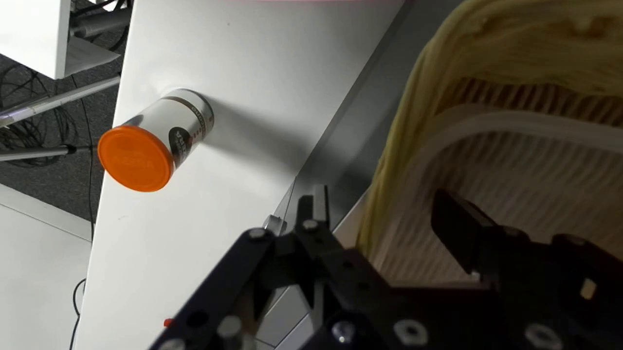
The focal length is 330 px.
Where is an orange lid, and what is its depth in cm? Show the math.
Location: (137, 158)
Endpoints: (101, 138), (169, 177)
Apparent span = sqrt((169 - 101)**2 + (177 - 138)**2) = 78 px
True span ~ 7.5 cm
Depth = focal length * true span / apparent span = 330 * 7.5 / 78 = 31.7 cm
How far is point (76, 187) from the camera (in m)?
1.822
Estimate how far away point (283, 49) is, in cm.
39.0
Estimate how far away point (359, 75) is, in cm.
38.2
